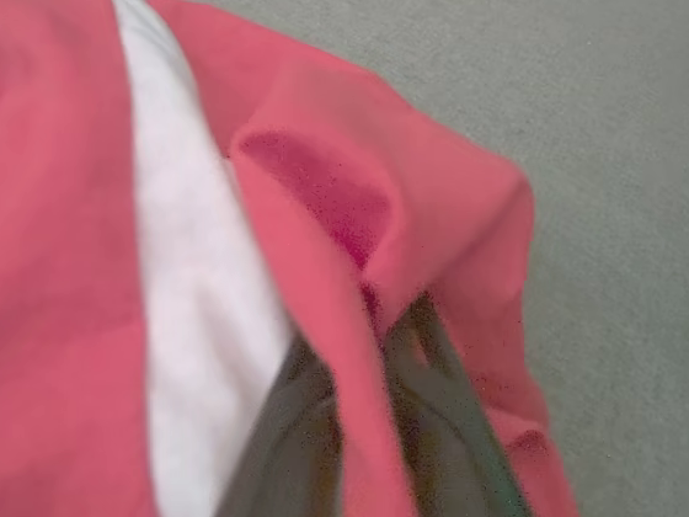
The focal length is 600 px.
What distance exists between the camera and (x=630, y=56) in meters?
0.324

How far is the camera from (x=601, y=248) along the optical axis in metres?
0.237

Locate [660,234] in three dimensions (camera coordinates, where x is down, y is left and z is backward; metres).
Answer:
(-0.010, -0.132, -0.246)

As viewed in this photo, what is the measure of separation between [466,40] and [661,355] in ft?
0.648

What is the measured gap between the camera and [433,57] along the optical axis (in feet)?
1.009

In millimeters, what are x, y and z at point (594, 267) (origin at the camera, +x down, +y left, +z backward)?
(4, -97, -230)

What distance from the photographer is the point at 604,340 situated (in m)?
0.211

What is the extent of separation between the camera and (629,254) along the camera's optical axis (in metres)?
0.238

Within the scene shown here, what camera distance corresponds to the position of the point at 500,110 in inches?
11.22

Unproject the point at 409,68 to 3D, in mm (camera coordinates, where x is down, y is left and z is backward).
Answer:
(-95, -32, -297)

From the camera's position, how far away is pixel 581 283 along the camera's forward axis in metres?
0.224

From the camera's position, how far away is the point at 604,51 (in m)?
0.327

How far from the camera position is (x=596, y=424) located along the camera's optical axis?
19.0 centimetres
